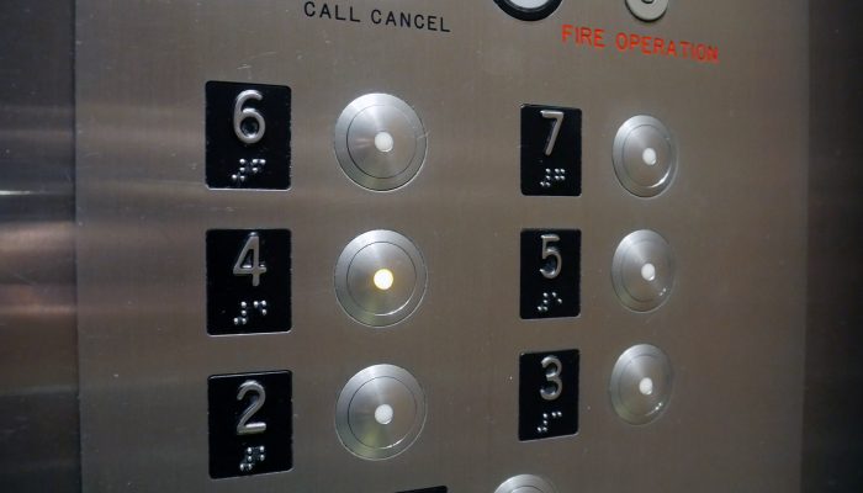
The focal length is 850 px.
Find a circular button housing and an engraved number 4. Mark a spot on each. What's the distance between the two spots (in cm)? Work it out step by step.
Circular button housing: pixel (380, 142), depth ≈ 26.9 cm
Engraved number 4: pixel (250, 260), depth ≈ 25.7 cm
Difference across the image ≈ 5.4 cm
Depth difference = 26.9 - 25.7 = 1.2 cm
Distance = sqrt(difference across the image^2 + depth difference^2) = sqrt(5.4^2 + 1.2^2) = 5.5 cm
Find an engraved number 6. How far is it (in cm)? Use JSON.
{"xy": [247, 115], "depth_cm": 25.7}
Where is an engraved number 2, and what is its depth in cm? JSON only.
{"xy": [252, 408], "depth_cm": 25.9}
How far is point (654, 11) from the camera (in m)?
0.308
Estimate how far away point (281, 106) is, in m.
0.261
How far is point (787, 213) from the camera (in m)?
0.337
